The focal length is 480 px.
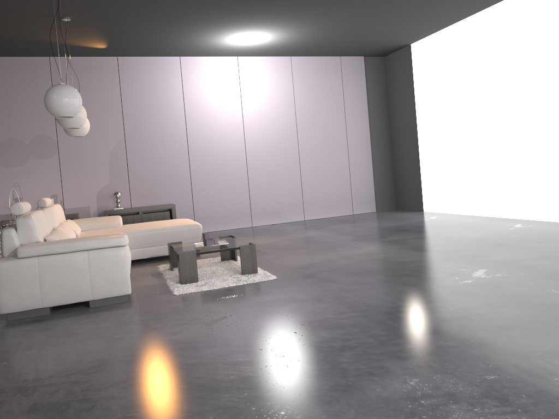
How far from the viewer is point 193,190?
8.19 m

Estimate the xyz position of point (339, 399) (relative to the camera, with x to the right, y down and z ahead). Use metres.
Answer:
(0.24, 0.85, 1.93)

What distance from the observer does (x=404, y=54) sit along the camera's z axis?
347 inches

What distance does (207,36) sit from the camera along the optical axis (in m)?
7.12

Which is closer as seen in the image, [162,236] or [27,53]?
[162,236]

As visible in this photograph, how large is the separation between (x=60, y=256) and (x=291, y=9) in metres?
4.22

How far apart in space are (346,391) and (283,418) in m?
0.31

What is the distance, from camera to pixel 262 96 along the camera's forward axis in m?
8.59

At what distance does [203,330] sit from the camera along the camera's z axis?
9.65ft

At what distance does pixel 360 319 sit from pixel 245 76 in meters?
6.32

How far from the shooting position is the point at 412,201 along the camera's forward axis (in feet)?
29.5

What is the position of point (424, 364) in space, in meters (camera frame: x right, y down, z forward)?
(0.66, 0.81, 2.19)

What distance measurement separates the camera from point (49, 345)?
115 inches

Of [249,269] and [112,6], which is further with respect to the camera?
[112,6]

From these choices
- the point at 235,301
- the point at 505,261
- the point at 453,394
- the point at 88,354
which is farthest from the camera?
the point at 505,261

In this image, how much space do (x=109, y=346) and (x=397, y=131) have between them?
7.49m

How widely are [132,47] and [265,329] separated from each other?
18.9 feet

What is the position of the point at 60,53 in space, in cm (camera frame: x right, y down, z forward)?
(-332, -201, 732)

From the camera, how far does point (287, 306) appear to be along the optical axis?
3.33m

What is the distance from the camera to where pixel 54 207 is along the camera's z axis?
17.6ft

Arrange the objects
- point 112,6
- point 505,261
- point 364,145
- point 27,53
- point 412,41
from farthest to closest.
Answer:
point 364,145, point 412,41, point 27,53, point 112,6, point 505,261

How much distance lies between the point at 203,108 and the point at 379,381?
677 cm

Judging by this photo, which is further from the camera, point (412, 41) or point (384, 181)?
point (384, 181)
